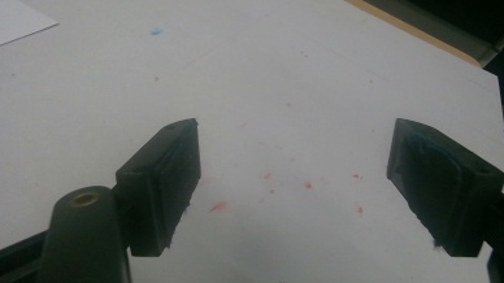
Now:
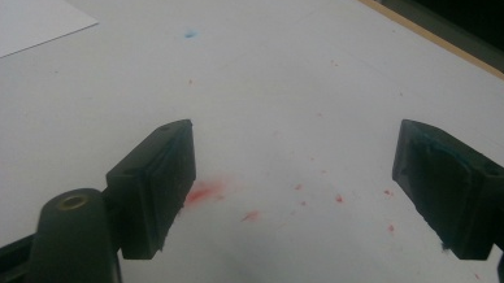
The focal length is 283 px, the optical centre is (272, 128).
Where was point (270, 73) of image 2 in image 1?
[240, 67]
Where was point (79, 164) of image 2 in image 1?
[40, 166]
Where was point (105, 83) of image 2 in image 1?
[67, 84]
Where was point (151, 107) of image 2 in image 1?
[116, 105]
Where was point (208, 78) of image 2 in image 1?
[175, 74]
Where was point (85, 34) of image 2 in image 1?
[44, 35]
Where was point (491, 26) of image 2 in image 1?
[465, 14]
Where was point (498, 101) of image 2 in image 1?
[466, 84]
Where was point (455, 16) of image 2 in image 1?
[430, 5]
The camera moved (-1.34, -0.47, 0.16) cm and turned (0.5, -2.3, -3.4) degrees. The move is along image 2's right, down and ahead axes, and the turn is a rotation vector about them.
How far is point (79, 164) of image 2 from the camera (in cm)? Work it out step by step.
Same point in image 1: (40, 166)
Lens distortion: small
Corrected for the turn = (40, 166) rotated by (-0.5, 2.3, 3.4) degrees = (56, 154)
Parallax in x = 56 - 79 = -23 px
Pixels from centre = 56 - 272 = -216 px
Depth = (focal length × move right - pixels from centre × move ahead) / parallax = (283 × (-1.34) - (-216) × 0.16) / (-23) = (-379.22 - (-34.56)) / (-23) = -344.66 / (-23) = 15.0 cm
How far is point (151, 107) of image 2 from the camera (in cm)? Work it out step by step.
Same point in image 1: (116, 105)
Lens distortion: small
Corrected for the turn = (116, 105) rotated by (-0.5, 2.3, 3.4) degrees = (132, 99)
Parallax in x = 132 - 151 = -19 px
Pixels from centre = 132 - 272 = -140 px
Depth = (focal length × move right - pixels from centre × move ahead) / parallax = (283 × (-1.34) - (-140) × 0.16) / (-19) = (-379.22 - (-22.4)) / (-19) = -356.82 / (-19) = 18.8 cm
